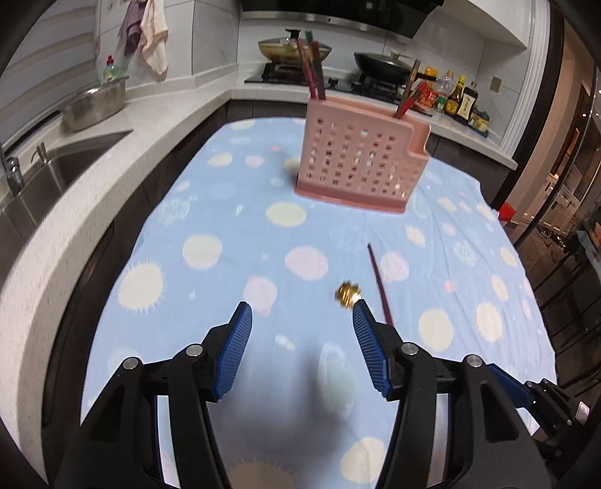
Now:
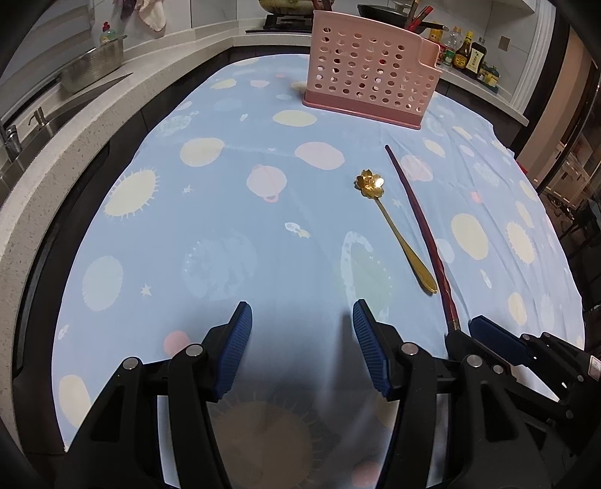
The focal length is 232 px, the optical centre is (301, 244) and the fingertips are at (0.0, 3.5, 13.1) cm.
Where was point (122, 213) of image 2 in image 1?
[135, 306]
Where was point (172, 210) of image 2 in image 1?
[180, 314]
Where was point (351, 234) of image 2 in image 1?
[328, 344]
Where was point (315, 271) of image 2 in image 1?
[298, 376]
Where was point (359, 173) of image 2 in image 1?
[340, 285]
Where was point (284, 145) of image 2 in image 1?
[275, 251]
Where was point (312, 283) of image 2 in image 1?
[296, 384]
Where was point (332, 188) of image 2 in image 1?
[315, 301]
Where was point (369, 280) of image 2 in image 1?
[340, 381]
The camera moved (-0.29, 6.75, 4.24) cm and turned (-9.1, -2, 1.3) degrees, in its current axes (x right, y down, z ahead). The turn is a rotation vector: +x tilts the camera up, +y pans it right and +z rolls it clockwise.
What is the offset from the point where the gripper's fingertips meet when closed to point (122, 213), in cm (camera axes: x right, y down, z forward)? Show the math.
Match in image 1: (135, 306)
Lens distortion: too large to triangulate
Depth by eye ~ 16.5 cm
Right of the camera ~ -16.5 cm
Down from the camera ~ -2.8 cm
Offset = (right, down, depth) - fingertips = (-16.5, -2.8, 16.5) - (0.0, 3.5, 13.1) = (-16.5, -6.3, 3.4) cm
Between the fingers? no
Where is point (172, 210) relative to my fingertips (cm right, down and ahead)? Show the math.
Match in image 1: (180, 314)
Lens distortion: too large to triangulate
Depth by eye ~ 16.9 cm
Right of the camera ~ -10.7 cm
Down from the camera ~ -2.8 cm
Offset = (right, down, depth) - fingertips = (-10.7, -2.8, 16.9) - (0.0, 3.5, 13.1) = (-10.7, -6.3, 3.8) cm
Between the fingers? no
